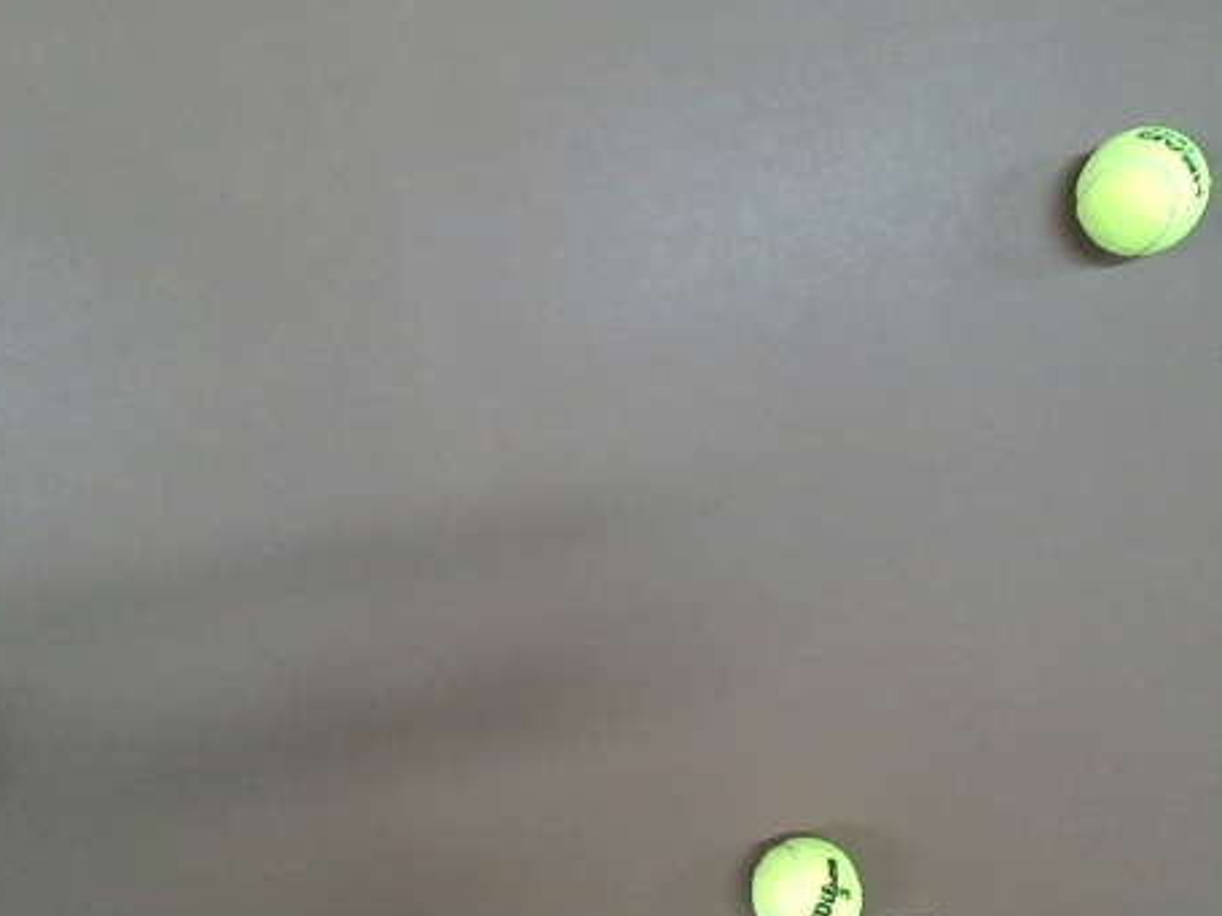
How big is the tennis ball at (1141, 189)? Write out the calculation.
True size ≈ 6.6 cm
Endpoints: (1099, 147), (1186, 234)
Size in the image = √((1186 − 1099)² + (234 − 147)²) = 123 px
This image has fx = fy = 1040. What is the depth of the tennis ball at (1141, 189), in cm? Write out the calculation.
Distance from the camera = focal length × true size / size in the image = 1040 × 6.6 / 123 = 55.8 cm
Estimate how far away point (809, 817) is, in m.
0.680
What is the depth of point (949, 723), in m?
0.666
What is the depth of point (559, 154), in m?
0.592
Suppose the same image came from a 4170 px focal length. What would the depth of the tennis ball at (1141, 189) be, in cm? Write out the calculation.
Distance from the camera = focal length × true size / size in the image = 4170 × 6.6 / 123 = 223.8 cm
